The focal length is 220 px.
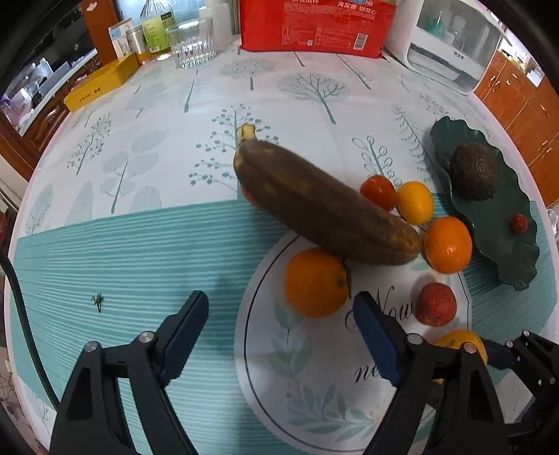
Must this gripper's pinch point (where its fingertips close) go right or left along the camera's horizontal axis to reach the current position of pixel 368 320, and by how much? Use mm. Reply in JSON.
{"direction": "right", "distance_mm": 42}

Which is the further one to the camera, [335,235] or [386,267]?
[386,267]

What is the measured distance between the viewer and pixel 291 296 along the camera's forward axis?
111 millimetres

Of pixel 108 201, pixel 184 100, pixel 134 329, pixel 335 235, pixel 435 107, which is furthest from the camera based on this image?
pixel 435 107

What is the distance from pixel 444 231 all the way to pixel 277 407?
167 millimetres

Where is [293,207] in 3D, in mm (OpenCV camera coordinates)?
(7, -13, 97)

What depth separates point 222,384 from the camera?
11.4 cm

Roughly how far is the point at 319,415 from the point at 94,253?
0.224 meters

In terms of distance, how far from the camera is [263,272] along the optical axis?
0.142m

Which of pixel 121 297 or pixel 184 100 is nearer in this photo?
pixel 121 297

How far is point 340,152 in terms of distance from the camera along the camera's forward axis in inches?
7.18

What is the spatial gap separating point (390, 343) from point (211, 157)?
0.188m

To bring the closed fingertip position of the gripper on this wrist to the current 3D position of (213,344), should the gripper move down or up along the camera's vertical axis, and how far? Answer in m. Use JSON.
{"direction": "down", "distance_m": 0.035}

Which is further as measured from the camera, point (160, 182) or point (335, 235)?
point (160, 182)

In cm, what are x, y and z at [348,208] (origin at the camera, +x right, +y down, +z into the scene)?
(3.3, -1.4, 9.8)

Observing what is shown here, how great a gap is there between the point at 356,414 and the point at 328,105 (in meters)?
0.296

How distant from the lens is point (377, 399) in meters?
0.109

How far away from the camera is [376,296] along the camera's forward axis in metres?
0.136

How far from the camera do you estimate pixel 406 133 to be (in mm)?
202

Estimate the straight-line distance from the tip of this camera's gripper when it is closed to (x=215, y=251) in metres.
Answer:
0.053

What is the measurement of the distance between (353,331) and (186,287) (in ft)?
0.386

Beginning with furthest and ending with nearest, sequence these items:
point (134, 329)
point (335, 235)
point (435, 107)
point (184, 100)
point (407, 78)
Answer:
point (407, 78)
point (435, 107)
point (184, 100)
point (134, 329)
point (335, 235)

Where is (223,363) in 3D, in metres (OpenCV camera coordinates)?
(-0.036, 0.082, 0.119)

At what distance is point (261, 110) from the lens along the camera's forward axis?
0.203m

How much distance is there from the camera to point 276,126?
0.193m

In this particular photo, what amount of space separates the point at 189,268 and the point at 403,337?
13.5 cm

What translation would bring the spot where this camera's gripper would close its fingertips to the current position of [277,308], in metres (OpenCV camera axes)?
(0.000, 0.011, 0.003)
